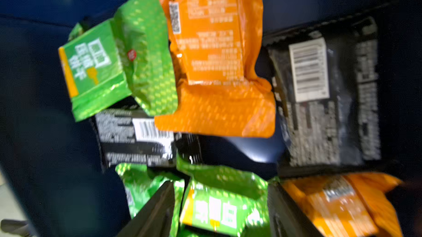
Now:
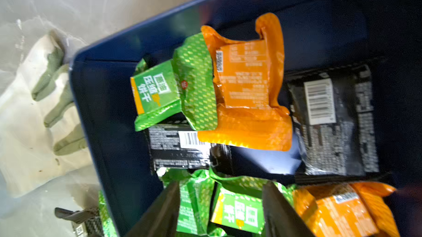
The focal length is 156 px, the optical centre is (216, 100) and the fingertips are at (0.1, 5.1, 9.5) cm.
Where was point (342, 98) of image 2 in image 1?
[338, 64]
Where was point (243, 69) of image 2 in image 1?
[208, 27]
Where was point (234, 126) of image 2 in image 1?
[202, 108]
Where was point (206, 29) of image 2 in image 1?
out of view
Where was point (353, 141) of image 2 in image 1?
[350, 122]
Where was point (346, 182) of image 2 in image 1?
[339, 174]
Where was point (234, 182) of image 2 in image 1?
[209, 174]
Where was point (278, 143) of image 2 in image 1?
[257, 128]
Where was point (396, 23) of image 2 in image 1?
out of view
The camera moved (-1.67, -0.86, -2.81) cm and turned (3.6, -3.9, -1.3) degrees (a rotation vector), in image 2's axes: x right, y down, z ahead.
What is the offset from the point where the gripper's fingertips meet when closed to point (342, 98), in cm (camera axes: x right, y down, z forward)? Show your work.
In image 1: (338, 64)
Lens distortion: small, but non-square pixels can throw off triangulation
Depth: about 9.6 cm
Right of the camera = (x - centre x) * depth / focal length = (342 - 216) * 9.6 / 156 = 7.8 cm
Down from the camera = (y - centre y) * depth / focal length = (98 - 100) * 9.6 / 156 = -0.1 cm
From the fingertips = (right, down, depth) - fingertips = (7.8, -0.1, 9.6) - (0.1, 5.1, 9.5) = (7.7, -5.2, 0.1) cm
Would the fingertips close on that exact spot? no
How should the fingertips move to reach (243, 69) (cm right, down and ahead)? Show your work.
In image 1: (208, 27)
Lens distortion: small
With the camera's turn undone = (208, 27) rotated by (-3.6, 3.9, 1.3) degrees = (220, 39)
Disparity in y = 39 - 69 = -30 px
Pixels from centre = 39 - 100 = -61 px
Depth = (focal length * move down - pixels from centre * move ahead) / disparity = (156 * (-0.86) - (-61) * (-2.81)) / (-30) = (-134.16 - 171.41) / (-30) = -305.57 / (-30) = 10.2 cm
Right of the camera = (x - centre x) * depth / focal length = (243 - 216) * 10.2 / 156 = 1.8 cm
Down from the camera = (y - centre y) * depth / focal length = (69 - 100) * 10.2 / 156 = -2.0 cm
From the fingertips = (right, down, depth) - fingertips = (1.8, -2.0, 10.2) - (0.1, 5.1, 9.5) = (1.7, -7.1, 0.7) cm
Would the fingertips close on that exact spot? no
